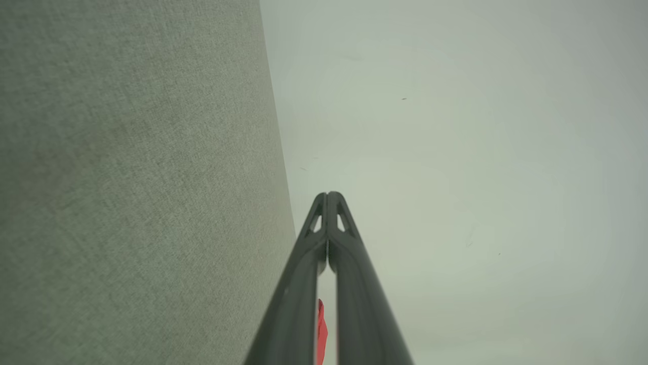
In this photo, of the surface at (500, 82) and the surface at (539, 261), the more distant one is the surface at (539, 261).
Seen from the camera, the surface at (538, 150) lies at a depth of 405 mm.
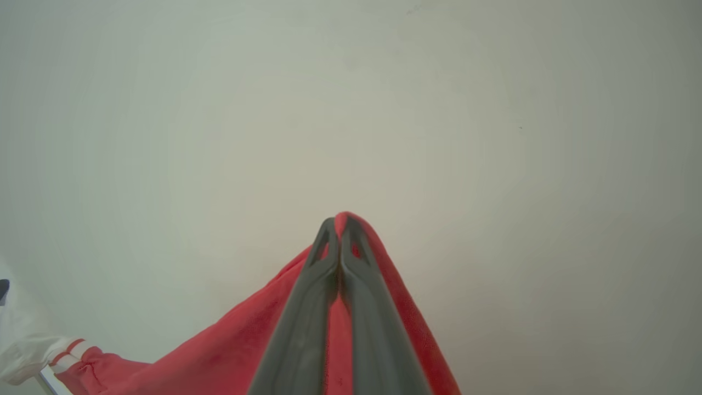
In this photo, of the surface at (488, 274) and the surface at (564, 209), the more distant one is the surface at (488, 274).
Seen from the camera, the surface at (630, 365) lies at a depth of 252 mm.
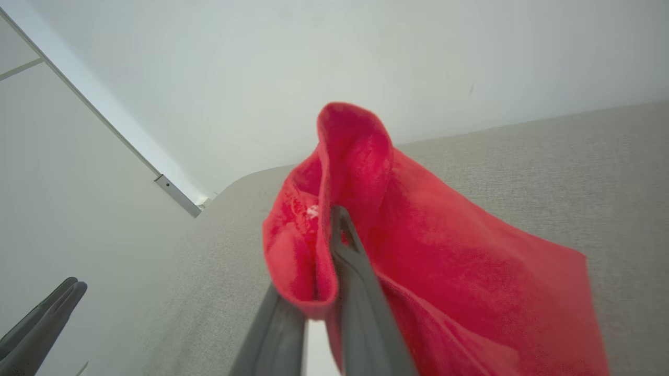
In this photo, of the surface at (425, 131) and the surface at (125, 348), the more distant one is the surface at (425, 131).
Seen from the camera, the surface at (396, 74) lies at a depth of 486 mm.
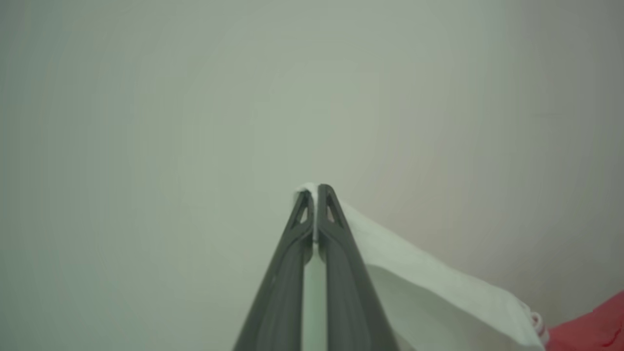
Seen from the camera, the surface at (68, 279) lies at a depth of 287 mm.
